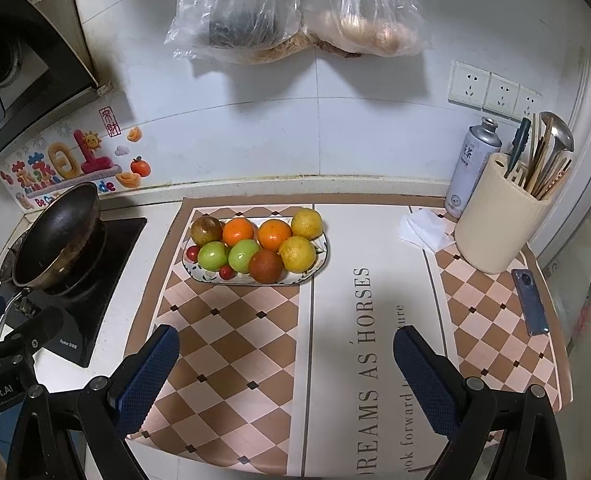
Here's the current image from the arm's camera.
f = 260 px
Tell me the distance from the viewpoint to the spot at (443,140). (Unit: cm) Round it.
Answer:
It's 47 cm away.
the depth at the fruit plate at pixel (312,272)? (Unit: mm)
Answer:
It's 434 mm away.
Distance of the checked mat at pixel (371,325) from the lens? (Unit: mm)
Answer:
Somewhere near 393 mm.
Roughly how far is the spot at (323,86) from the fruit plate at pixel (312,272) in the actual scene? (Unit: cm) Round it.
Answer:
I get 34 cm.
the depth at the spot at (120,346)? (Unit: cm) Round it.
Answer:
Depth: 38 cm.
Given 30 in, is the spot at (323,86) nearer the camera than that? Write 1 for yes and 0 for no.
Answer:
1
